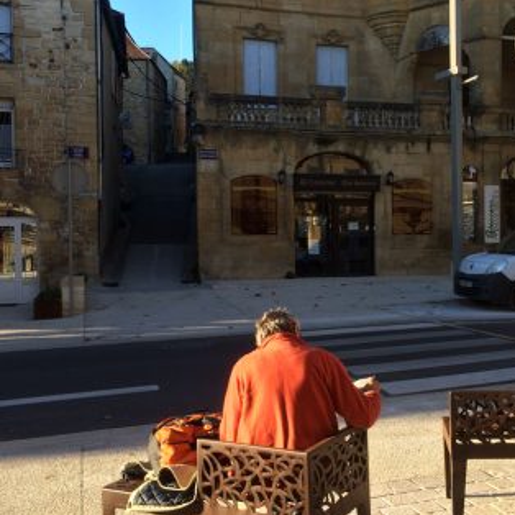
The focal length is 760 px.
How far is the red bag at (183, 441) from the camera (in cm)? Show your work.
Edges: (150, 437), (218, 437)
Real size ≈ 33.0 cm
Size in the image = 218 - 150 = 68 px
Distance from the camera = focal length · real size / size in the image = 760 · 33.0 / 68 = 368.8 cm
